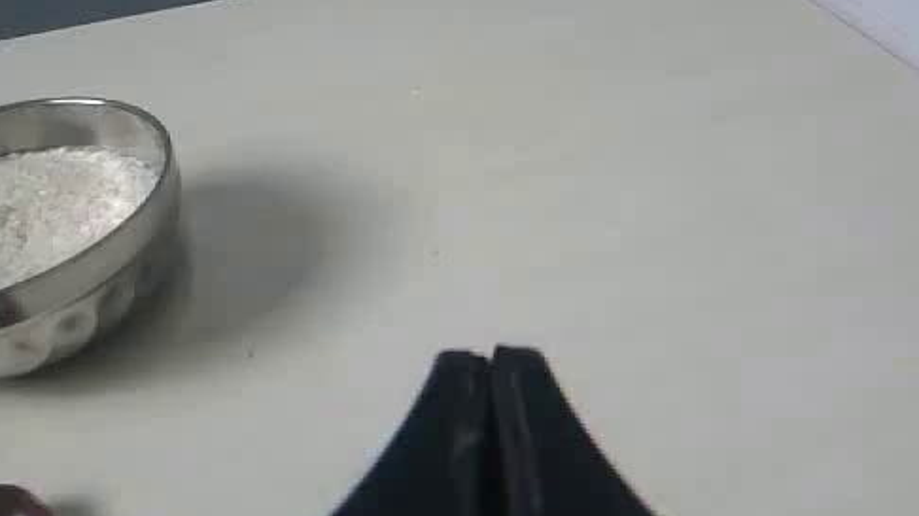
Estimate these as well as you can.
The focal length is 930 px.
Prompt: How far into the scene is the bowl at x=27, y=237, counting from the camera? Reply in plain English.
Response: The z-distance from the camera to the bowl at x=27, y=237 is 393 millimeters.

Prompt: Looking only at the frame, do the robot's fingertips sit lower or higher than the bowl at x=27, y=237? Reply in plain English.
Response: In the frame, the robot's fingertips appear lower than the bowl at x=27, y=237.

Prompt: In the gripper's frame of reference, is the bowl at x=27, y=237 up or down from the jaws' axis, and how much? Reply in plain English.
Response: The TCP, moving up or down in the tool frame to center on the bowl at x=27, y=237, needs to go 93 millimeters down.

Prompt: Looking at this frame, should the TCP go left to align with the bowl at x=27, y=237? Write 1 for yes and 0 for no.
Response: 1

